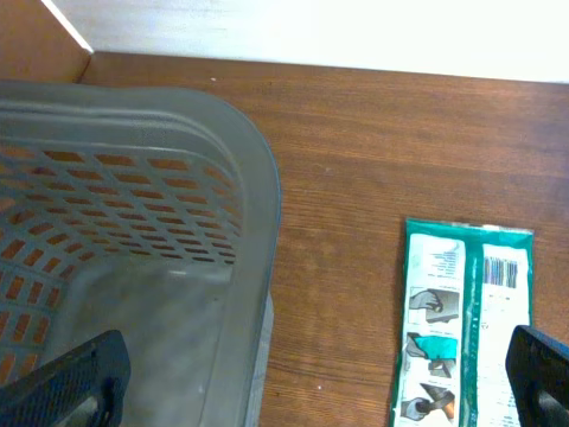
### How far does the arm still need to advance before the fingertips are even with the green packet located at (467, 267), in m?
Looks like 0.28 meters.

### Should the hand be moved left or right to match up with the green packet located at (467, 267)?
From what I can see, right.

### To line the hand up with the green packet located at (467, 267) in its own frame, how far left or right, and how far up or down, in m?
The in-plane displacement from the gripper axis to the green packet located at (467, 267) amounts to 0.16 meters to the right and 0.17 meters down.

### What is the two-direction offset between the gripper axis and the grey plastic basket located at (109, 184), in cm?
Move the gripper 15 centimeters to the left and 3 centimeters down.

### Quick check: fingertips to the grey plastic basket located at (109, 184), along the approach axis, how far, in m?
The grey plastic basket located at (109, 184): 0.18 meters.

